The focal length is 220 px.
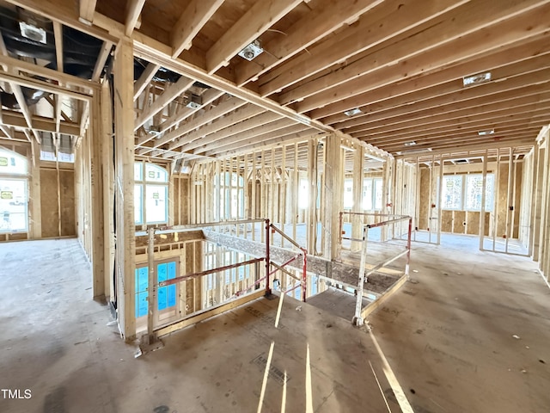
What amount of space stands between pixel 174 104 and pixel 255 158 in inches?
96.8

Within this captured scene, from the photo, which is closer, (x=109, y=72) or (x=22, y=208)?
(x=109, y=72)

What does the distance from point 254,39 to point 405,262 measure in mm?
5117

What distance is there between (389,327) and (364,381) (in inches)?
39.5

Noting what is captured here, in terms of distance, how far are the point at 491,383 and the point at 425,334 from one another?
0.66 meters

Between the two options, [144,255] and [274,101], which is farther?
[144,255]

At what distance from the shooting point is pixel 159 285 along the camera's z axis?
2158mm

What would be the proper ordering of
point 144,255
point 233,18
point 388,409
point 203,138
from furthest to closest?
1. point 144,255
2. point 203,138
3. point 233,18
4. point 388,409

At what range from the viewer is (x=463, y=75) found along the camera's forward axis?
255cm

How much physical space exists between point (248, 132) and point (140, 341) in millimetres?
4413

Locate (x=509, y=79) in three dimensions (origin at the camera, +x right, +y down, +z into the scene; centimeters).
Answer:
(295, -160, 276)

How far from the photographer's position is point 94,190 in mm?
2824

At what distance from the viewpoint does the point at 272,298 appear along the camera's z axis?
10.2 feet

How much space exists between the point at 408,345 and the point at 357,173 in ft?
13.6

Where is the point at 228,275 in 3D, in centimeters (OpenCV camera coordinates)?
(-205, 303, 958)

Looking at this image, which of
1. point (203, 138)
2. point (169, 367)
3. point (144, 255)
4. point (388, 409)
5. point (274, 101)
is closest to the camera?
point (388, 409)

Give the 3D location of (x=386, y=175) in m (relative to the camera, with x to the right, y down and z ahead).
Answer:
(3.46, -0.97, 6.80)

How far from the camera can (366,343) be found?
7.16 feet

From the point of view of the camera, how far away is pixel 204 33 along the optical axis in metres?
2.35

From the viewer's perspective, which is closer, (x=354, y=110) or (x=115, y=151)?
(x=115, y=151)

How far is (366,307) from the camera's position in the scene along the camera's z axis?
8.96ft

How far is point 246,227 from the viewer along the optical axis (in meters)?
6.66

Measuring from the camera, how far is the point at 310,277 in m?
7.64
